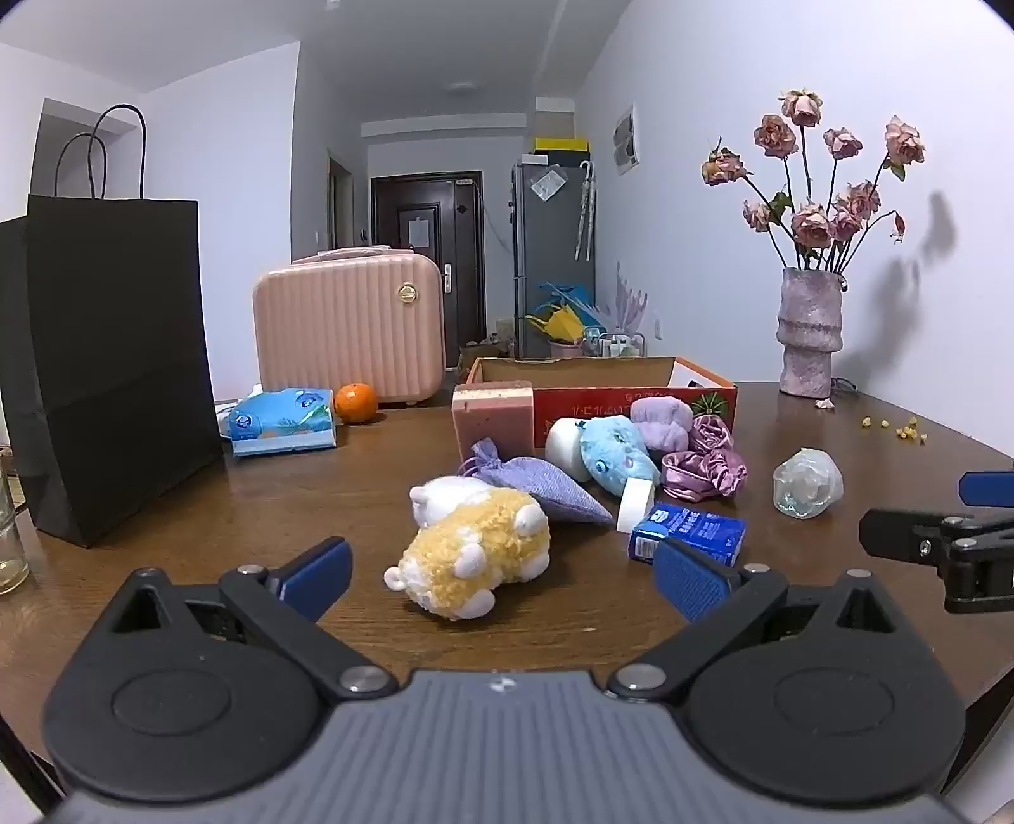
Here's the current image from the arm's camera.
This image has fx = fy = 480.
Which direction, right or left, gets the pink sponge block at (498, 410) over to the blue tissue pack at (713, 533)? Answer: Right
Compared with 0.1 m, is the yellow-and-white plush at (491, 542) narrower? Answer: Yep
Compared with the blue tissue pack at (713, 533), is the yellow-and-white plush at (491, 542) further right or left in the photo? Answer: Left
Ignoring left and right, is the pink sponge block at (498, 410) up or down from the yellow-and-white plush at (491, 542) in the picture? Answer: Up
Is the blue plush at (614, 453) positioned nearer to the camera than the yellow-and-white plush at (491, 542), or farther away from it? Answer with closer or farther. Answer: Farther
